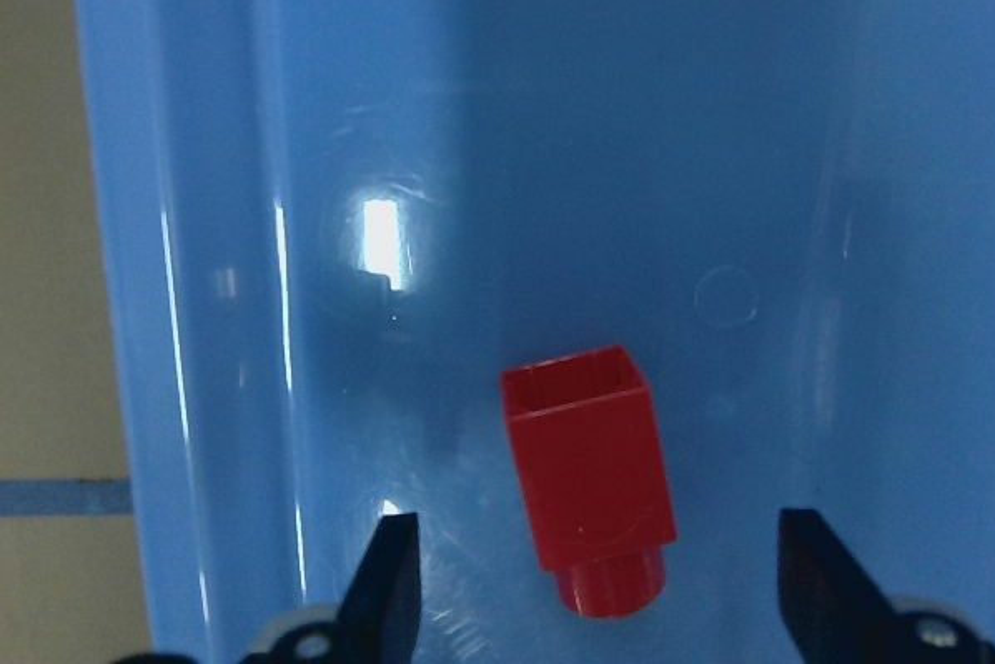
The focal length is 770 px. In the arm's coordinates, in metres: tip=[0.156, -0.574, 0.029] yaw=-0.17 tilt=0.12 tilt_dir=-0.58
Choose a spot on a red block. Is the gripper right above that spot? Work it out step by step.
Red block: at (583, 426)
Where the gripper would land: (590, 526)
Gap right in the picture ≈ -0.002 m
Gap up in the picture ≈ 0.023 m
Picture right, in the arm's axes = (cos(yaw), sin(yaw)) = (cos(-0.17), sin(-0.17)) = (0.986, -0.169)
Picture up, in the arm's axes = (-sin(yaw), cos(yaw)) = (0.169, 0.986)
Move = gap right × picture right + gap up × picture up = -0.002 × (0.986, -0.169) + 0.023 × (0.169, 0.986) = (0.002, 0.023) m
Goal = tip + move = (0.156, -0.574) + (0.002, 0.023) = (0.158, -0.551) m
Length of the move = √(0.002² + 0.023²) = 0.023 m
Lined up (within 0.02 m)? 0.023 ≥ 0.02, so no
